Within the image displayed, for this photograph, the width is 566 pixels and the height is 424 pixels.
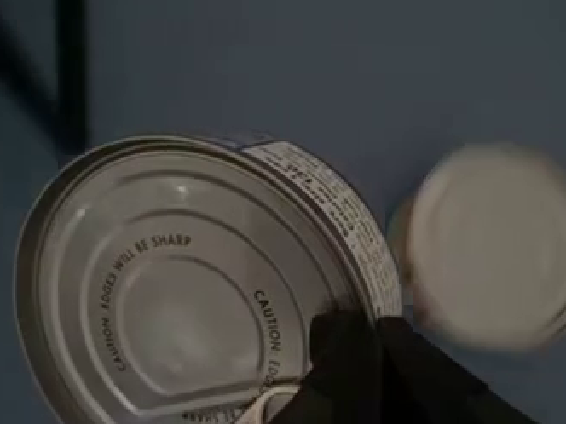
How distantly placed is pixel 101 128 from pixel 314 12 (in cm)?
10.9

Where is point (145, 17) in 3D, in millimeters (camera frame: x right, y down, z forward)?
(-57, -82, 246)

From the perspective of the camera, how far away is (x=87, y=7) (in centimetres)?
24.3

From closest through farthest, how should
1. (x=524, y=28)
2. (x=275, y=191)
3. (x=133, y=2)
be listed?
(x=275, y=191) < (x=133, y=2) < (x=524, y=28)

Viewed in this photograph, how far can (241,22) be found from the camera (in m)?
0.253

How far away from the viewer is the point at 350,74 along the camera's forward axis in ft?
0.842

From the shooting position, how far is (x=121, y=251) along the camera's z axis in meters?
0.129

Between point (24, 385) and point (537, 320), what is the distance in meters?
0.198

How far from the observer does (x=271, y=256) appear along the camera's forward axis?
0.118 m

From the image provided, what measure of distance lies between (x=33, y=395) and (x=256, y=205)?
14.3cm

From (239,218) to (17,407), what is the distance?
142 millimetres

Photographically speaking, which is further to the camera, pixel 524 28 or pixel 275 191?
pixel 524 28

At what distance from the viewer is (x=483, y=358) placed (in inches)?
9.36

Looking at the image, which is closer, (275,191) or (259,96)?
(275,191)

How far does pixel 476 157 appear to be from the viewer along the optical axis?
223 mm

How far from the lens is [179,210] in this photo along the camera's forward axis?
123mm

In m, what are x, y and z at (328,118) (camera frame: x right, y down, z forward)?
(0.021, -0.042, 0.250)

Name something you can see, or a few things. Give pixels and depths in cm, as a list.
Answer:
- tin [196, 297]: 12.4 cm
